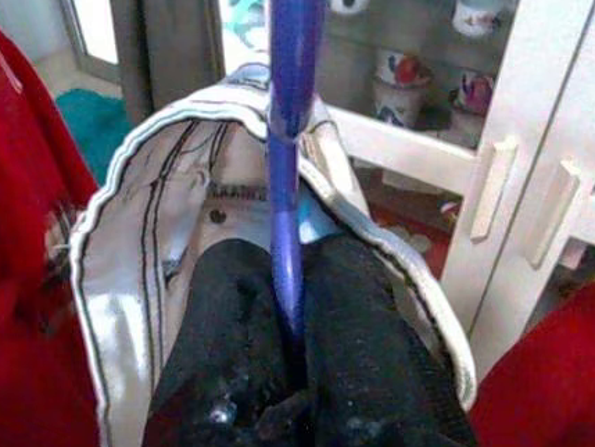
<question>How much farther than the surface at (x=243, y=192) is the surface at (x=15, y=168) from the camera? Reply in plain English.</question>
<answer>Roughly 0.183 metres.</answer>
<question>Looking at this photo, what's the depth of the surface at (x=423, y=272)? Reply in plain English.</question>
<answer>About 0.093 metres.</answer>
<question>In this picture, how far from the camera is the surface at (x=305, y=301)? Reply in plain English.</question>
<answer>Its depth is about 0.076 metres.</answer>
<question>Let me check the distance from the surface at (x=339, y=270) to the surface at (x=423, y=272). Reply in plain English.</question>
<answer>Around 0.021 metres.</answer>
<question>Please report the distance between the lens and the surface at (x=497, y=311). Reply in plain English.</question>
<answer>Depth: 0.734 metres.</answer>
